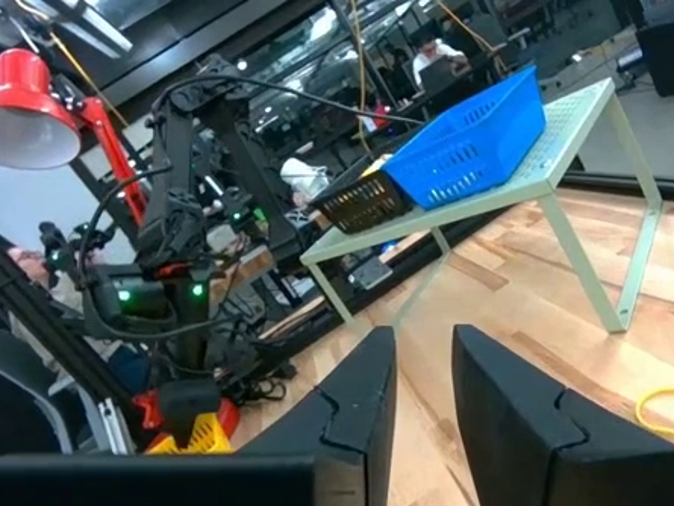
The camera is separated from the blue bin at (x=459, y=159) by 408 millimetres.
The sideways correction needed to align the end effector with the blue bin at (x=459, y=159) is 47 millimetres right.
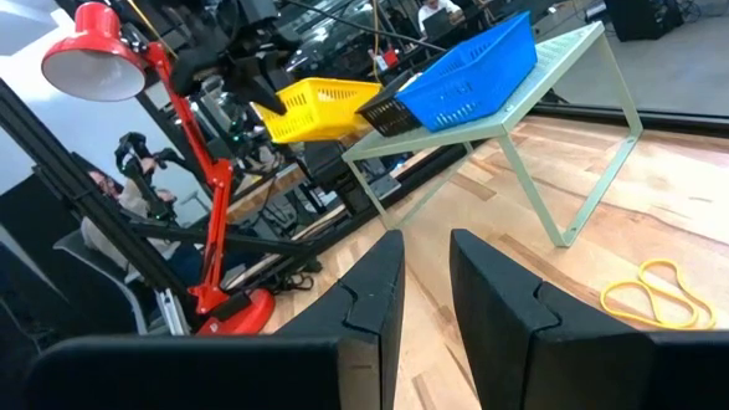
The camera is separated from the blue bin at (x=465, y=87) by 399 millimetres.
The sideways correction needed to align the end effector with the blue bin at (x=465, y=87) is 54 millimetres right.
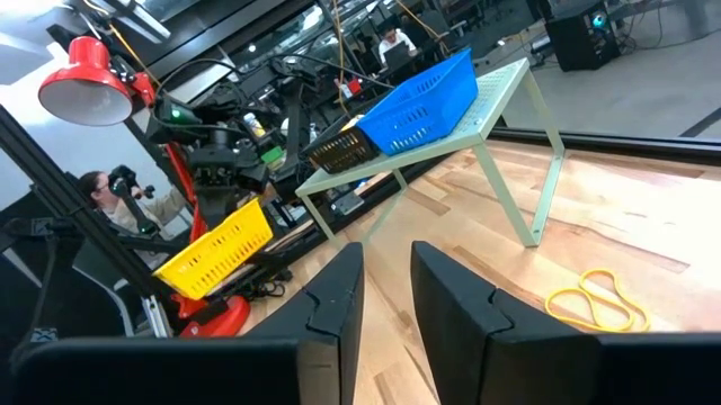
The camera is separated from the blue bin at (x=417, y=116) by 404 millimetres.
The sideways correction needed to align the end effector with the blue bin at (x=417, y=116) is 50 millimetres right.
